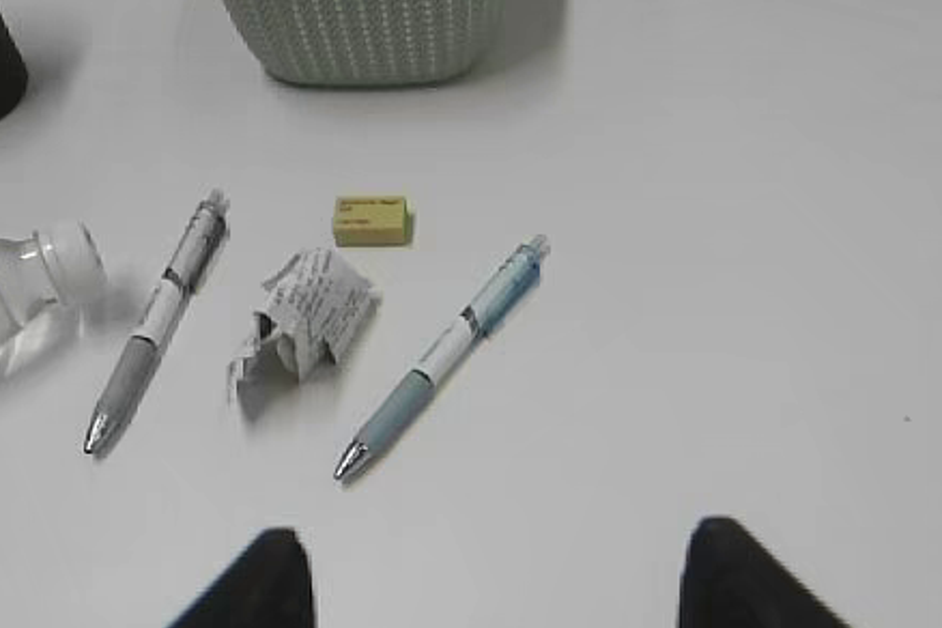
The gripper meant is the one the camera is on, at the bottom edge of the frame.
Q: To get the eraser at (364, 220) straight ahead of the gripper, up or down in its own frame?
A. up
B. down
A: B. down
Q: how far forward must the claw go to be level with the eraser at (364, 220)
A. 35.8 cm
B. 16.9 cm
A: A. 35.8 cm
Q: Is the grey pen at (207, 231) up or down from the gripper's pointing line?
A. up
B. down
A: B. down
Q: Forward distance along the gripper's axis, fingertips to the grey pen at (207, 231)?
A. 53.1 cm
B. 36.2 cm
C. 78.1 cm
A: B. 36.2 cm
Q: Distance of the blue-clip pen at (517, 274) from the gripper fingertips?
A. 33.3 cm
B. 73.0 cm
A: A. 33.3 cm
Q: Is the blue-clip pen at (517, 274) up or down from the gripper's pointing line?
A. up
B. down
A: B. down
